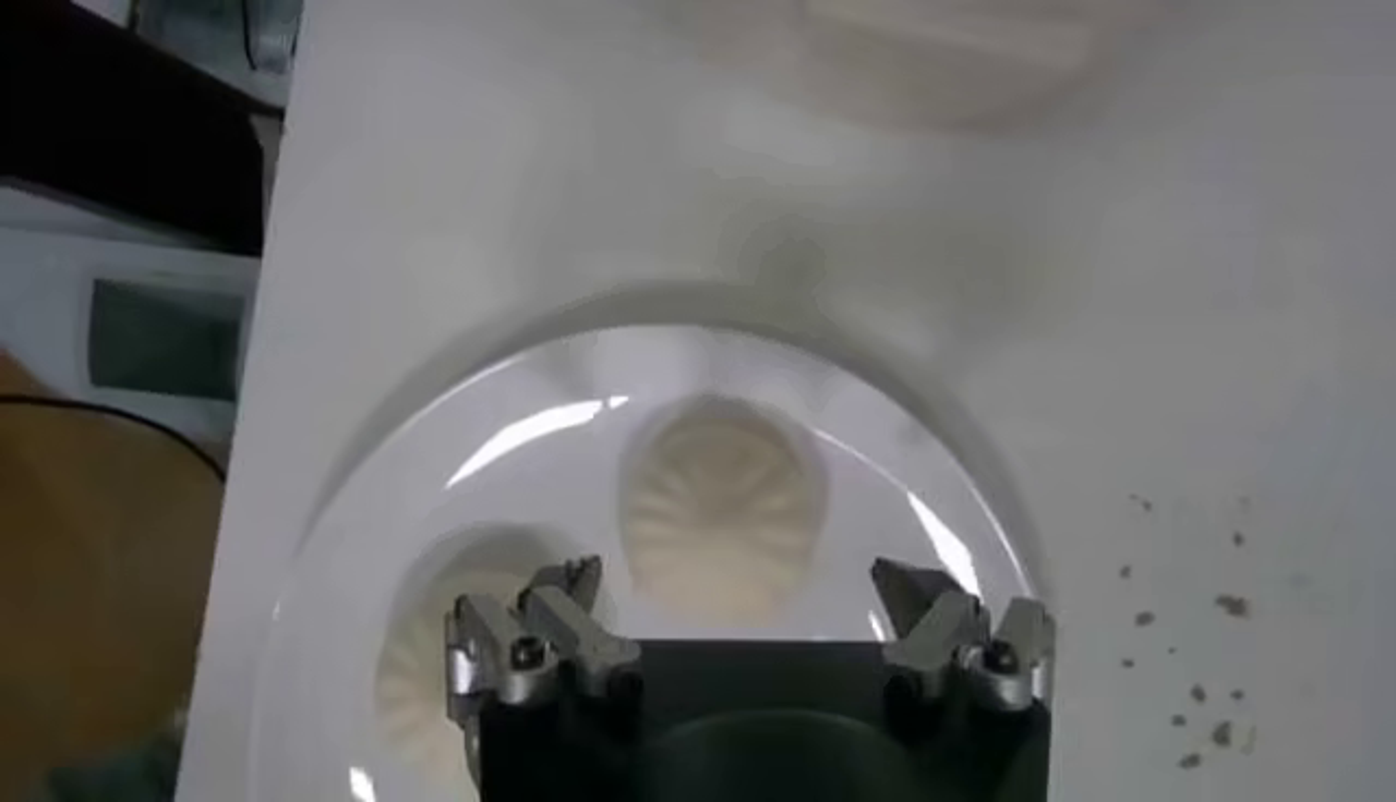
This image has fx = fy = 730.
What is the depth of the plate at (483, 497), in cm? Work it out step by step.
True size ≈ 27.1 cm
Edges: (264, 655), (921, 425)
Apparent size = √((921 - 264)² + (655 - 425)²) = 696 px
Depth = focal length × true size / apparent size = 730 × 27.1 / 696 = 28.4 cm
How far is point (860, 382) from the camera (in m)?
0.29
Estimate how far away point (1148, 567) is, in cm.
31.6
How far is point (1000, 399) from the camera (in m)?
0.32
